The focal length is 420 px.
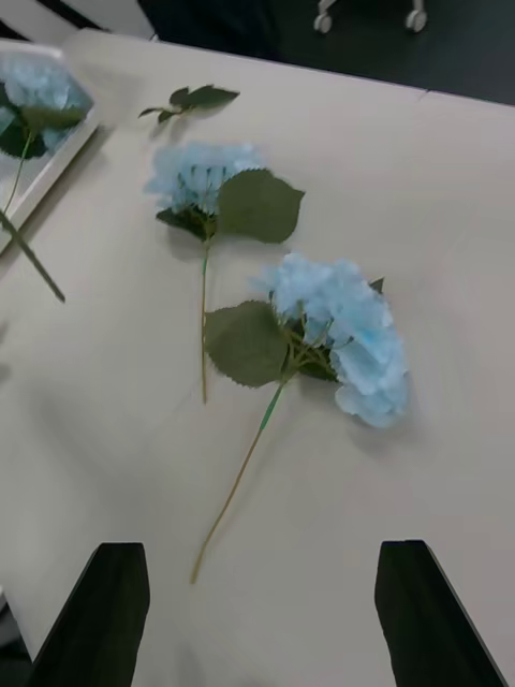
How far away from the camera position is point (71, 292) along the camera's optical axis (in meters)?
0.60

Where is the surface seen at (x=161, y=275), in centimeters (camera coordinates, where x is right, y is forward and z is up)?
(-11.4, 53.2, 8.8)

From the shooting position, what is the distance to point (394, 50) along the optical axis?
150.1 centimetres

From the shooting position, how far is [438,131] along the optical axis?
435 mm

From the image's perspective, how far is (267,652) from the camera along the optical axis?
329 mm

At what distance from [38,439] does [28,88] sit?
0.52 m

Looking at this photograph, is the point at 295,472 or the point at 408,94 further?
the point at 408,94

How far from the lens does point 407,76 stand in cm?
143.3

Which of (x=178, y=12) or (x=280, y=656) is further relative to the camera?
(x=178, y=12)

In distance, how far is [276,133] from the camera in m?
0.54

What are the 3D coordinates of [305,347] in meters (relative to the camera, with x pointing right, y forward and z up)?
(0.046, 0.368, -0.002)

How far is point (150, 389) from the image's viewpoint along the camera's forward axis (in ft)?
1.55

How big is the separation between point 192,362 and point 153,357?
0.06 meters

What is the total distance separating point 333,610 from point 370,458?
11.8 centimetres

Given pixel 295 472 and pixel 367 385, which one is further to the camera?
pixel 295 472

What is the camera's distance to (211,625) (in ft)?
1.16

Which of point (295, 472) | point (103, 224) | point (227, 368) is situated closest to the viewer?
point (295, 472)

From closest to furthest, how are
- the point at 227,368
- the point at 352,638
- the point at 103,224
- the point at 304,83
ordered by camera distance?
the point at 352,638 → the point at 227,368 → the point at 304,83 → the point at 103,224

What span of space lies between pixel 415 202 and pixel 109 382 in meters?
0.39

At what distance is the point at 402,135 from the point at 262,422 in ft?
1.12

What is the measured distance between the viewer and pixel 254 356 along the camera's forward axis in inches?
16.72

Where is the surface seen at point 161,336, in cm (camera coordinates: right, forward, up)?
(-10.6, 49.5, 1.0)

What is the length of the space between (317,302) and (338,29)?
1.85 meters
